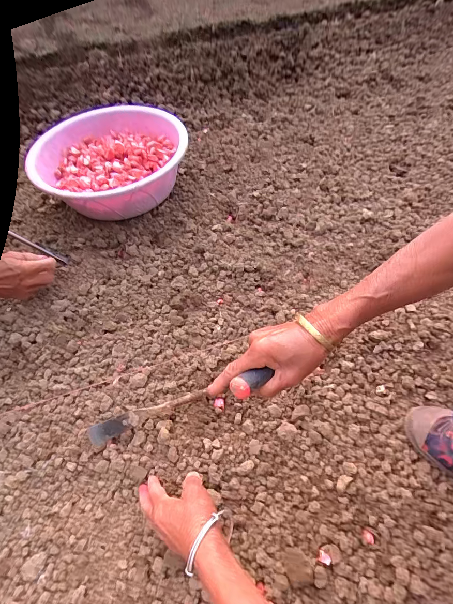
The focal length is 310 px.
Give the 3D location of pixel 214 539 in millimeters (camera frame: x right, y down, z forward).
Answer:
(-12, 236, 303)

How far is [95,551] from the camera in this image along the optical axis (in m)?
0.414

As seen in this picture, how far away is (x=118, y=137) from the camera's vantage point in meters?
0.846

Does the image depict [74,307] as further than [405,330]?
Yes

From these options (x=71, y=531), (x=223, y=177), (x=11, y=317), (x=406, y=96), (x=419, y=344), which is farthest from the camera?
(x=406, y=96)

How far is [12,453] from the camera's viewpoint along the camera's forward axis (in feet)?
1.559

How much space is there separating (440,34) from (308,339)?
1.601m

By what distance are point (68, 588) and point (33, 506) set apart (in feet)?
0.383

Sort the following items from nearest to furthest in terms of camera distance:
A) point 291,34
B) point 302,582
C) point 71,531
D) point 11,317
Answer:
point 302,582
point 71,531
point 11,317
point 291,34

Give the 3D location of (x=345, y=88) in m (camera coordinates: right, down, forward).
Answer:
(0.435, -0.780, 1.112)

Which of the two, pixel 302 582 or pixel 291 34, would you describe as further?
pixel 291 34

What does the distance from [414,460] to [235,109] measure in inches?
42.86

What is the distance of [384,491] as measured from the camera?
42.8 cm

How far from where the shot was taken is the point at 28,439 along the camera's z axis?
48.6 cm

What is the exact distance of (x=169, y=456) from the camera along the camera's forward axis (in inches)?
18.20

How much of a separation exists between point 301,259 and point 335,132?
0.553 meters

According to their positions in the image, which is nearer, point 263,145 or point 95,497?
point 95,497

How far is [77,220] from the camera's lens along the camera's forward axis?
0.760 metres

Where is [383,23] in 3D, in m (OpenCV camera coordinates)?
(0.629, -1.118, 1.222)

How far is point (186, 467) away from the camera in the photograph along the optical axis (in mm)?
453

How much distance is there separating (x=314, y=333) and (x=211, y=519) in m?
0.224

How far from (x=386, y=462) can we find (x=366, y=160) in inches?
30.39

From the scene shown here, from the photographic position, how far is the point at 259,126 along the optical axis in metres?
1.007
